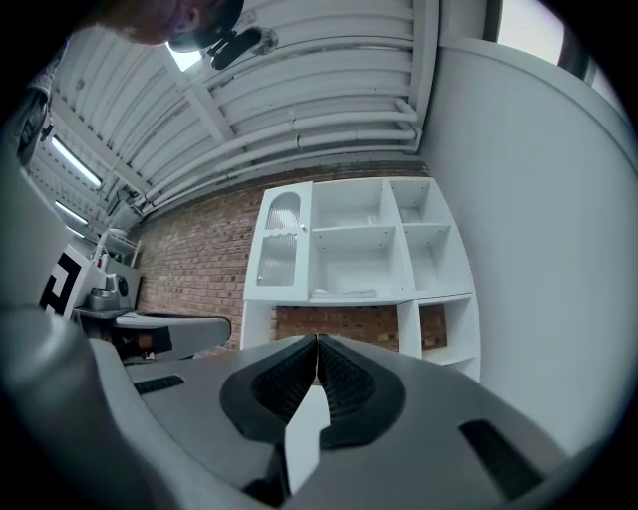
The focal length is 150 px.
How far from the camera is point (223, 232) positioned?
1.226 m

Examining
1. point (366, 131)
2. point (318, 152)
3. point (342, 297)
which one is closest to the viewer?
point (342, 297)

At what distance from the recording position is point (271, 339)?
0.846 m

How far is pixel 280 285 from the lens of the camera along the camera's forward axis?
0.626 metres

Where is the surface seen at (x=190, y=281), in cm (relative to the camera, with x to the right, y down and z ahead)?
(-111.3, 21.2, 110.6)

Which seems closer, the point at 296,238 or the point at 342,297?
the point at 342,297

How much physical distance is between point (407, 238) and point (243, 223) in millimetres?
1221

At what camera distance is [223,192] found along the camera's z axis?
147.1cm

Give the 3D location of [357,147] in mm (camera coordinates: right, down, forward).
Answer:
(354, -967, 1149)

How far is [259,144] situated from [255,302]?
4.475 feet

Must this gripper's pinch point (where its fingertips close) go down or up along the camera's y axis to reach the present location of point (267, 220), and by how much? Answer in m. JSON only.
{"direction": "up", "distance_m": 0.246}

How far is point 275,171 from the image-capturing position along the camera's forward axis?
141.4 cm

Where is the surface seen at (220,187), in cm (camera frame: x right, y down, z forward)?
(-113.2, -81.9, 152.1)

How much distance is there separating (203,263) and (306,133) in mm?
1431

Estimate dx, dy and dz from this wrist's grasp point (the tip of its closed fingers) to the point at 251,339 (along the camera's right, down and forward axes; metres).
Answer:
(-0.290, 0.319, 0.505)

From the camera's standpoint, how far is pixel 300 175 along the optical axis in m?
1.332

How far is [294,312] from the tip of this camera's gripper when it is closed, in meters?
0.833

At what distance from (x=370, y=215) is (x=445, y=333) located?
0.849 meters

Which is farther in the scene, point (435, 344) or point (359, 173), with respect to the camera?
point (359, 173)

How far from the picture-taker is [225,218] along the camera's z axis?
1.290m

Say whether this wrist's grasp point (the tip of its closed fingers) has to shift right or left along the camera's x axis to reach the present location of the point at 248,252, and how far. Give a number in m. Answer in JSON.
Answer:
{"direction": "left", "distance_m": 0.511}

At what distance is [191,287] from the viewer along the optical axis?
42.58 inches

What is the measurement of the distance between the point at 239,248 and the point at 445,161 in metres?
1.799

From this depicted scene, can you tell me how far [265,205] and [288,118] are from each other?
1.129 meters

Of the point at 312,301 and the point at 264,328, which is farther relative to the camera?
the point at 264,328

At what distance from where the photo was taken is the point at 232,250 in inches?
44.53

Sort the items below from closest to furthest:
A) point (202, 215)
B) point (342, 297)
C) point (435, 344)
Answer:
point (342, 297)
point (435, 344)
point (202, 215)
